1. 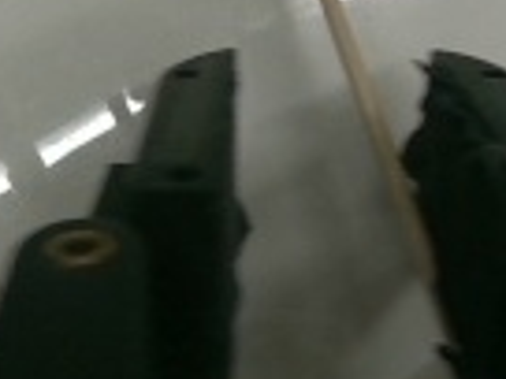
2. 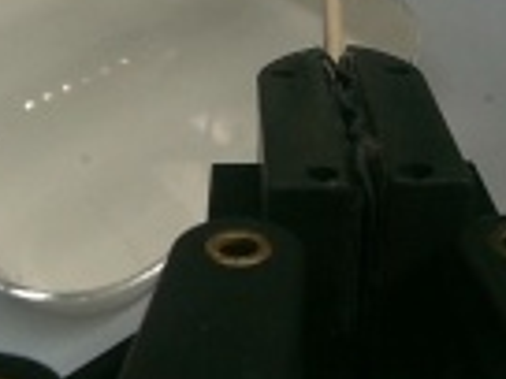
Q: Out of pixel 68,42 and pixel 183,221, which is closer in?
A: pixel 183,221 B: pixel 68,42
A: A
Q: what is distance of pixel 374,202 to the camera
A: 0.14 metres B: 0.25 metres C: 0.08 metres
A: C
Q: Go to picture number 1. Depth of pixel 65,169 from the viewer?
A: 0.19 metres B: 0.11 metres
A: B
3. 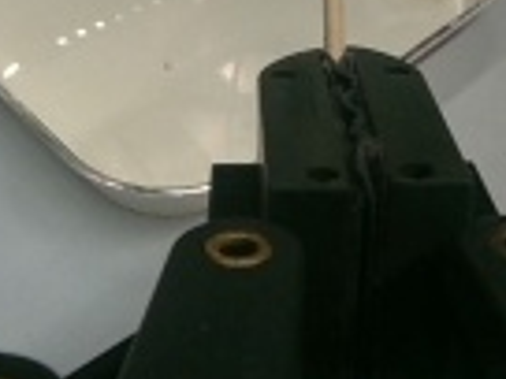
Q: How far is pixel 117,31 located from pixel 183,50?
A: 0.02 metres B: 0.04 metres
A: A
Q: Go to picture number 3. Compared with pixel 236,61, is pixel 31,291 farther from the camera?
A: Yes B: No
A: B
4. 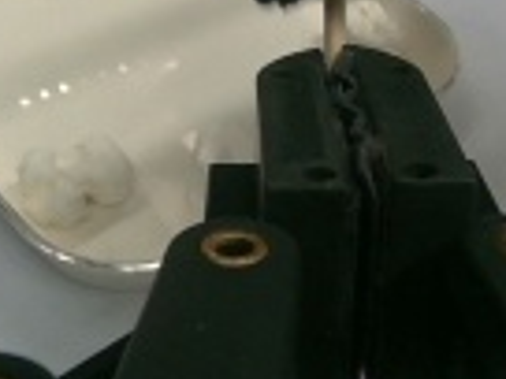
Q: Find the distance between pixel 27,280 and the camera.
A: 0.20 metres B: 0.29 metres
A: A
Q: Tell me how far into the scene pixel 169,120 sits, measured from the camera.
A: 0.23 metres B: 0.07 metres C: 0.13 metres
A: A
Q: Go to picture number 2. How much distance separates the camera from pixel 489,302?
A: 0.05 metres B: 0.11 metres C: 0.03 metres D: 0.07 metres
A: D
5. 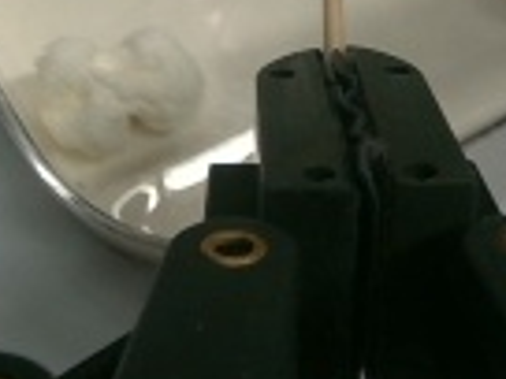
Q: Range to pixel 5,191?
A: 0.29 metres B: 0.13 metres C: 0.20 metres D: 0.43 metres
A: B
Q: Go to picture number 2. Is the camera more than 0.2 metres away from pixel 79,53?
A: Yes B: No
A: A
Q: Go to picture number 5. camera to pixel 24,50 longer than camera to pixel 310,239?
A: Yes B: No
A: A
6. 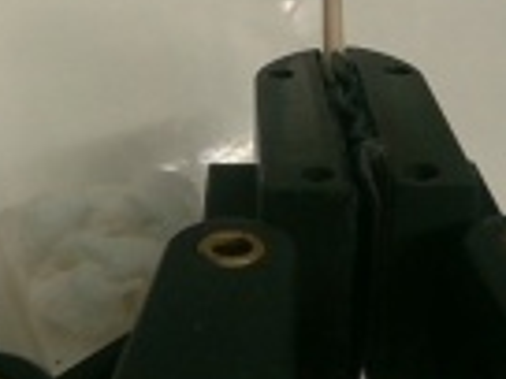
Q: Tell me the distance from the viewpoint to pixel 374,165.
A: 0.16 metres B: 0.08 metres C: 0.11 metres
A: B
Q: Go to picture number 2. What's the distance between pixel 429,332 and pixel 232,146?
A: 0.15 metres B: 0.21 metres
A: A
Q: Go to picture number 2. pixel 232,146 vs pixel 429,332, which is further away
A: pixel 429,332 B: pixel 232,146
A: B
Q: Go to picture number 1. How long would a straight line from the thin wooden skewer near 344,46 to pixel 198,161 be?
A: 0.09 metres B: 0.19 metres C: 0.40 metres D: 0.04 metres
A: D
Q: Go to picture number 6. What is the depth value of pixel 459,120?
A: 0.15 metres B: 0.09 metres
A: A
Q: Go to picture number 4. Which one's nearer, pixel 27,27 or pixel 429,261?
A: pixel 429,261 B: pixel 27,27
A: A
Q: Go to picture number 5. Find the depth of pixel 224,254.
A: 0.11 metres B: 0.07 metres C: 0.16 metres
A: B
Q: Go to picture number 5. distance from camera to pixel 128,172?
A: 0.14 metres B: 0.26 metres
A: A
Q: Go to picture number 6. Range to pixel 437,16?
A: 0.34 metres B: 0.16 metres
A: B
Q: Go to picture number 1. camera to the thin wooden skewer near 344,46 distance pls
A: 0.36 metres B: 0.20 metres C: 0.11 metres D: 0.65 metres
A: C
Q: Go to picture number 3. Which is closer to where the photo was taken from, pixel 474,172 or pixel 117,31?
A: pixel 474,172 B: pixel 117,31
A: A
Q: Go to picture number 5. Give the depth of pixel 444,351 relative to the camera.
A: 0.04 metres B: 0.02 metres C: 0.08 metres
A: C
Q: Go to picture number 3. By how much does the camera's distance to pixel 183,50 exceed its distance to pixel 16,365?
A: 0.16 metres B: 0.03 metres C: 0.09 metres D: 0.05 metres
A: A
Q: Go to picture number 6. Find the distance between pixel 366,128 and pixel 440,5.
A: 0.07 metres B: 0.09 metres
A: B
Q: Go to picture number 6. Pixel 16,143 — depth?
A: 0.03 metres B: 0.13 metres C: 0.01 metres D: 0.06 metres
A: B
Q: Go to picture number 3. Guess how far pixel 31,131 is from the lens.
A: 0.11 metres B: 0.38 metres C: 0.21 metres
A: C
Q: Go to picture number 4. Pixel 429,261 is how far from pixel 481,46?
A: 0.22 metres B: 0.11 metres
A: A
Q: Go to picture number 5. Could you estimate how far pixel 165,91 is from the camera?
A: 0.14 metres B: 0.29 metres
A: A
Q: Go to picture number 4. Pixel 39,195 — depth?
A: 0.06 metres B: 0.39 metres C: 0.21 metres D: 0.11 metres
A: C
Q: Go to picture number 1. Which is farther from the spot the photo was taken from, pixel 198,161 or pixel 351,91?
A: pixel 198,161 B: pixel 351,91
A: B
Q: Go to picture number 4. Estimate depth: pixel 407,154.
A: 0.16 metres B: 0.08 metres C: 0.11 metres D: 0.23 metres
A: B
